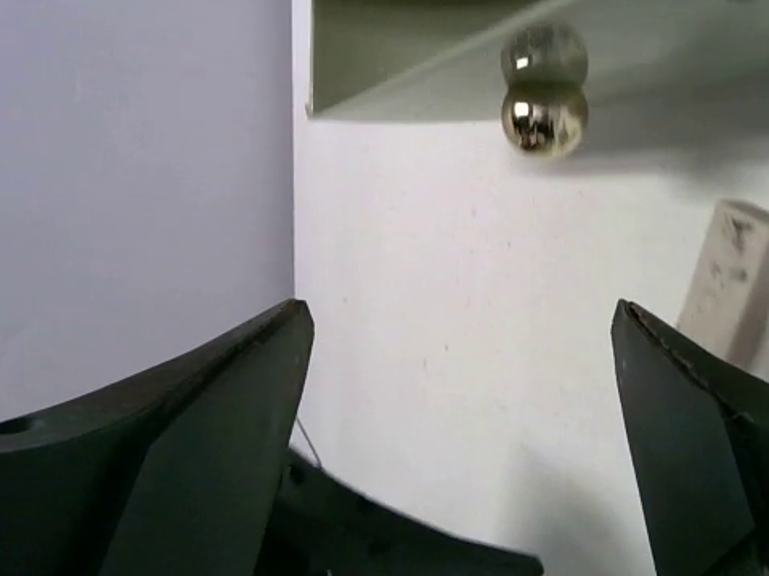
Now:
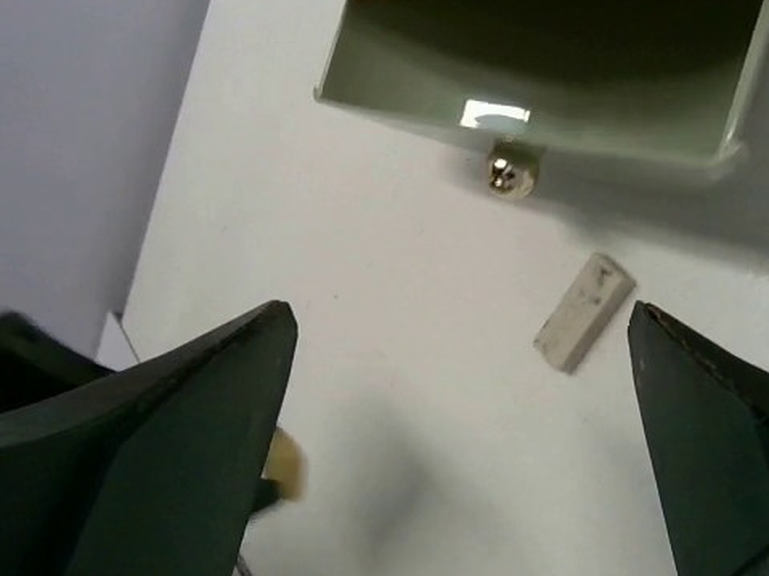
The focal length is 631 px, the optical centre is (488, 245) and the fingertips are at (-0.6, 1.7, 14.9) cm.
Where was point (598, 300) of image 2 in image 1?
[743, 275]
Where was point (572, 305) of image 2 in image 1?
[707, 292]
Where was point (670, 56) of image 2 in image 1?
out of view
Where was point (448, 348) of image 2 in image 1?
[571, 386]
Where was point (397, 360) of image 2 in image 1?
[520, 412]
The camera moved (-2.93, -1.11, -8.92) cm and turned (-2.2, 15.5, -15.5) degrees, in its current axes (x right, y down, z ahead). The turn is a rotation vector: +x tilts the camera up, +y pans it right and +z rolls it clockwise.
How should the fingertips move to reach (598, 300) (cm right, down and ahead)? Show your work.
In image 1: (743, 275)
Lens distortion: small
Without the rotation = (743, 275) rotated by (2.2, -15.5, 15.5) degrees = (549, 290)
Disparity in x = 549 - 598 = -49 px
Pixels from centre = 549 - 488 = 61 px
Depth = (focal length * move right - pixels from centre * move ahead) / disparity = (631 * (-2.93) - 61 * (-8.92)) / (-49) = (-1848.83 - (-544.12)) / (-49) = -1304.71 / (-49) = 26.6 cm
Right of the camera = (x - centre x) * depth / focal length = (598 - 488) * 26.6 / 631 = 4.6 cm
Down from the camera = (y - centre y) * depth / focal length = (300 - 245) * 26.6 / 631 = 2.3 cm
From the fingertips = (right, down, depth) - fingertips = (4.6, 2.3, 26.6) - (-0.6, 1.7, 14.9) = (5.2, 0.6, 11.7) cm
Between the fingers? no
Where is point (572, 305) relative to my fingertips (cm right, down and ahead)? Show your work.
In image 1: (707, 292)
Lens distortion: small
Without the rotation = (707, 292) rotated by (2.2, -15.5, 15.5) degrees = (514, 298)
Disparity in x = 514 - 572 = -58 px
Pixels from centre = 514 - 488 = 26 px
Depth = (focal length * move right - pixels from centre * move ahead) / disparity = (631 * (-2.93) - 26 * (-8.92)) / (-58) = (-1848.83 - (-231.92)) / (-58) = -1616.91 / (-58) = 27.9 cm
Right of the camera = (x - centre x) * depth / focal length = (572 - 488) * 27.9 / 631 = 3.7 cm
Down from the camera = (y - centre y) * depth / focal length = (305 - 245) * 27.9 / 631 = 2.7 cm
From the fingertips = (right, down, depth) - fingertips = (3.7, 2.7, 27.9) - (-0.6, 1.7, 14.9) = (4.3, 1.0, 13.0) cm
Between the fingers? no
